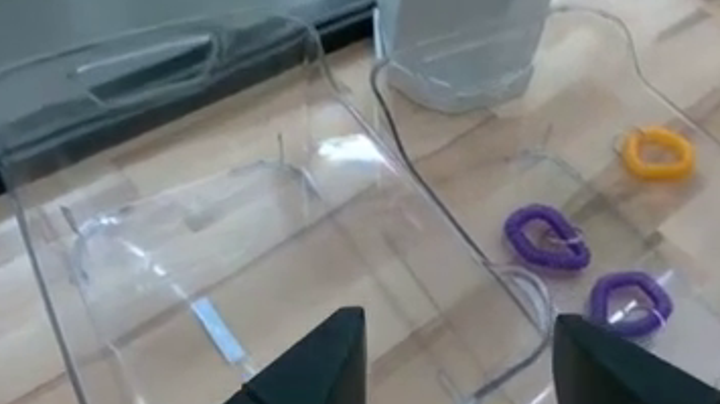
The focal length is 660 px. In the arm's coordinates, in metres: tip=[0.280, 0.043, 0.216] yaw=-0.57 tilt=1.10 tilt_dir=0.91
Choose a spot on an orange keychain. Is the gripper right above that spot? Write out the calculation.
Orange keychain: at (658, 171)
Going straight down, the gripper lands: below the picture
Offset right in the picture ≈ 0.198 m
Offset up in the picture ≈ 0.277 m
Picture right, in the arm's axes = (cos(yaw), sin(yaw)) = (cos(-0.57), sin(-0.57)) = (0.842, -0.540)
Picture up, in the arm's axes = (-sin(yaw), cos(yaw)) = (0.540, 0.842)
Move = offset right · picture right + offset up · picture up = 0.198 · (0.842, -0.540) + 0.277 · (0.540, 0.842) = (0.316, 0.126) m
New position = tip + move = (0.280, 0.043) + (0.316, 0.126) = (0.596, 0.169) m
Length of the move = √(0.316² + 0.126²) = 0.340 m
Lined up (within 0.02 m)? 0.340 ≥ 0.02, so no
